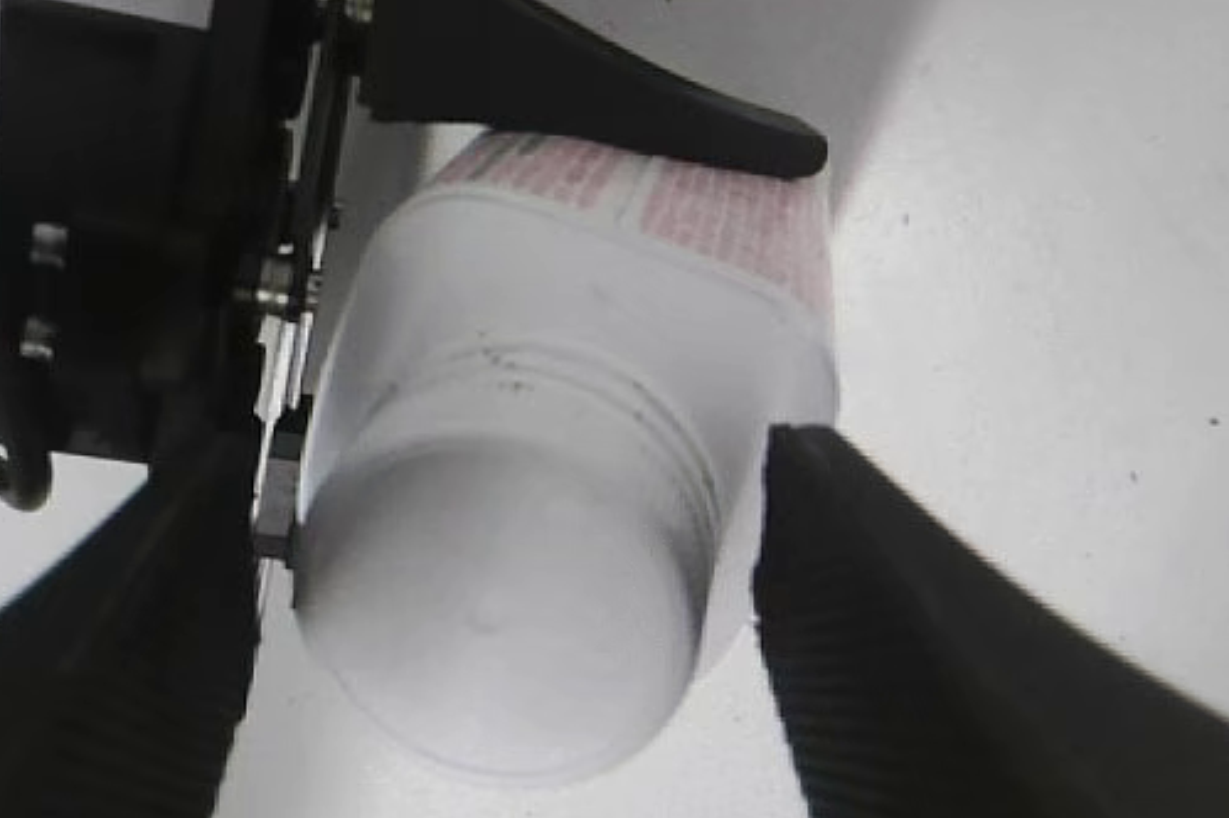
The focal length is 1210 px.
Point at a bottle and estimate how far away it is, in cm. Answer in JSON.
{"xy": [577, 336], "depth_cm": 12.6}
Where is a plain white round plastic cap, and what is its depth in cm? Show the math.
Pixel: (501, 609)
Edge pixels: (341, 466), (649, 740)
Span in pixels = sqrt((649 - 341)^2 + (740 - 466)^2) = 412 px
Real span: about 3.9 cm
Distance = focal length * real span / span in pixels = 1210 * 3.9 / 412 = 11.5 cm
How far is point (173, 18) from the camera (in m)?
0.23
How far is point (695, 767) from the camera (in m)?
0.26
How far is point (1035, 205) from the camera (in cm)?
20.8
